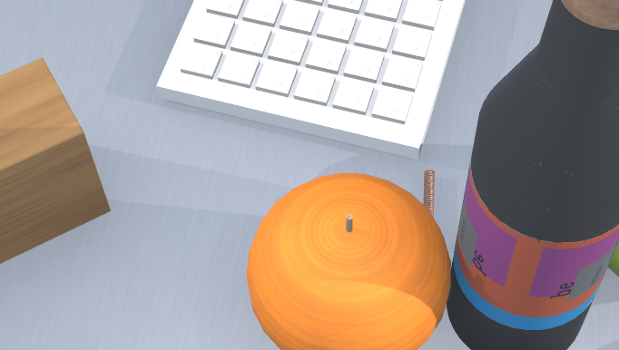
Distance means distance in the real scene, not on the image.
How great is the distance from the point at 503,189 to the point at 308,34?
0.688ft

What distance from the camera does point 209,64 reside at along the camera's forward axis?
572 mm

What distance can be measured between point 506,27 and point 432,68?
0.179 feet

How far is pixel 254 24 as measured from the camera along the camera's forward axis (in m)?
0.584

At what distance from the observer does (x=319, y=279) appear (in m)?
0.451

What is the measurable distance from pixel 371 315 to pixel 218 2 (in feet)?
0.687

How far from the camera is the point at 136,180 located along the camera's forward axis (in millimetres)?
560

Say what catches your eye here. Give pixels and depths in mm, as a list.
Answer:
- bottle (556, 170): 381 mm

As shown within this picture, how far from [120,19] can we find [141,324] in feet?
0.561

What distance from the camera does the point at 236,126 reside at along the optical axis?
0.574 meters

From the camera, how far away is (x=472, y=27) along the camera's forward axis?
1.973 ft

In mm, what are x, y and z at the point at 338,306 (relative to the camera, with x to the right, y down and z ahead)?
(11, 50, 450)

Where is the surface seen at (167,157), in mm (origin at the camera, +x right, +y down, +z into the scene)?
(-68, -8, 566)

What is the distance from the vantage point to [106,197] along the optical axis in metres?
0.555

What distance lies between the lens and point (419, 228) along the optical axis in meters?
0.466
